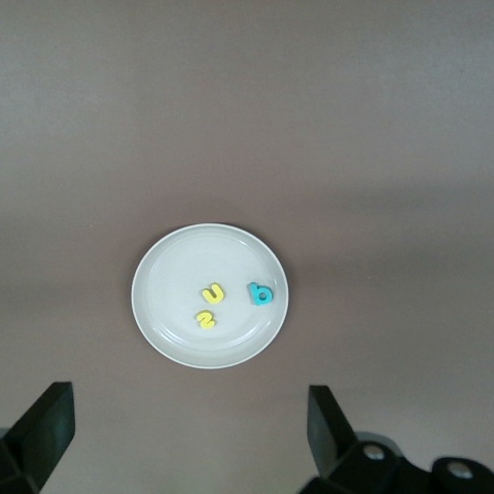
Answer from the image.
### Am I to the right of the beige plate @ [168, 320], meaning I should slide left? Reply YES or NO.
YES

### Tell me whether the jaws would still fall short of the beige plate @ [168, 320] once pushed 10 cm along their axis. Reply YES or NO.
YES

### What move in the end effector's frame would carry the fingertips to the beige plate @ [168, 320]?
left: 5.6 cm, down: 7.9 cm and forward: 36.2 cm

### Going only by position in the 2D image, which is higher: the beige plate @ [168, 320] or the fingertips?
the beige plate @ [168, 320]

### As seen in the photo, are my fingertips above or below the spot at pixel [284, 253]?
below

